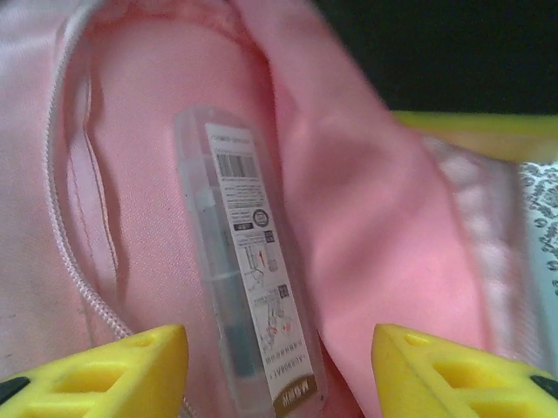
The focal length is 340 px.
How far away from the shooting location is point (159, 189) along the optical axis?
0.434 feet

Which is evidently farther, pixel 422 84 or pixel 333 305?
pixel 333 305

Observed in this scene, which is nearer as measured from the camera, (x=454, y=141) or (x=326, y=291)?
(x=454, y=141)

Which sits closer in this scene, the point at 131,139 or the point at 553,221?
the point at 131,139

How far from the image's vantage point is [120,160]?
131mm

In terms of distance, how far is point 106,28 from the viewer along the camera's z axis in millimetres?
142

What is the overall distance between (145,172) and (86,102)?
0.036 m

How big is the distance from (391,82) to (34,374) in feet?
0.292

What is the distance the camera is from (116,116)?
13.6 centimetres

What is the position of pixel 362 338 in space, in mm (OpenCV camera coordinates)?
(31, 47, 129)

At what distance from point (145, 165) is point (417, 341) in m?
0.112

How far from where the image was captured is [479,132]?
0.062m

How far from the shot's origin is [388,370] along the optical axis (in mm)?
83

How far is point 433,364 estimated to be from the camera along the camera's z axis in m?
0.069

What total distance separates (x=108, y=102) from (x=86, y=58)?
0.78 inches

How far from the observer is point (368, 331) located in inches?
5.03

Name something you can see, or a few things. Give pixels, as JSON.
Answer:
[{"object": "clear case", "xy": [240, 261]}]

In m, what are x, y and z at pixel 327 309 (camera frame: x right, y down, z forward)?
(0.019, 0.039, 0.138)
